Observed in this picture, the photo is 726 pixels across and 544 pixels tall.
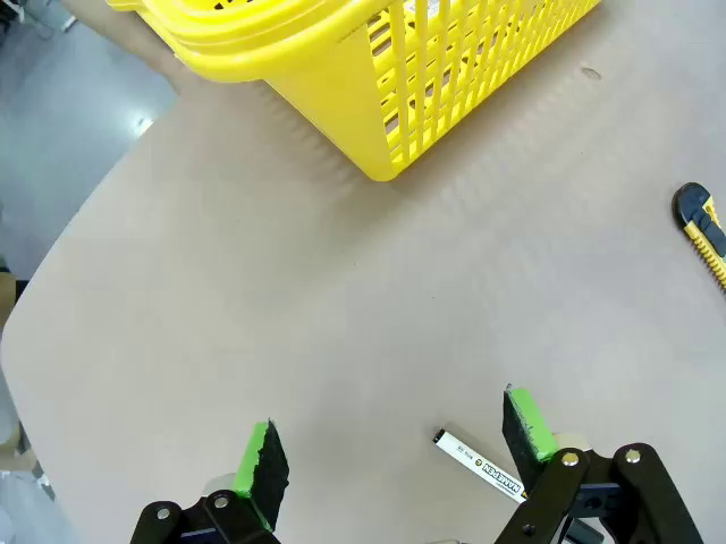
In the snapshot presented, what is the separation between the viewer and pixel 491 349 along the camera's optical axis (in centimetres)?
23.2

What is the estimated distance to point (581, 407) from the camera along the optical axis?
21.5 centimetres

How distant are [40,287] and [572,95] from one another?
0.491m

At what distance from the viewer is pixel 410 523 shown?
0.225 m

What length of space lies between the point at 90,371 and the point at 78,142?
186.9 centimetres

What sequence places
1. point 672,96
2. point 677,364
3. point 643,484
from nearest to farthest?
point 643,484 < point 677,364 < point 672,96

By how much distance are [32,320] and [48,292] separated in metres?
0.040

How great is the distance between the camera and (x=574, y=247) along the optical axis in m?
0.230

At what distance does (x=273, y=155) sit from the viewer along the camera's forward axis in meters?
0.278

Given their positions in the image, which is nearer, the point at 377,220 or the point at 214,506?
the point at 214,506

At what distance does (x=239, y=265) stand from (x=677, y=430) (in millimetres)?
318

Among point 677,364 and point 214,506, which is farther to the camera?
point 677,364

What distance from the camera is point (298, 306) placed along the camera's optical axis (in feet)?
0.849

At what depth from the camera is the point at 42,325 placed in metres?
0.309

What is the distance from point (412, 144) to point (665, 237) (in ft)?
0.585

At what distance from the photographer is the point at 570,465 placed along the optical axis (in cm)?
8.1

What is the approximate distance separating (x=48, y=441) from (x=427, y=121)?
42.9cm

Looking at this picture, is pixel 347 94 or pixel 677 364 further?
pixel 677 364

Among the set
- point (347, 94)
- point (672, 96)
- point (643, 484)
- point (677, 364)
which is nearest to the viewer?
point (643, 484)

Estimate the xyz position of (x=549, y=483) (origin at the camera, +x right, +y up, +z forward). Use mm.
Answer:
(42, -47, 77)

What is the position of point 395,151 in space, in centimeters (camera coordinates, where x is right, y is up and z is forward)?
(1.8, 6.8, 21.6)

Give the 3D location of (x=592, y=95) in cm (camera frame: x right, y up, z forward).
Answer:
(16.4, 12.8, 24.0)

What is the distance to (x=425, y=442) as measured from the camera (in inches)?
9.10
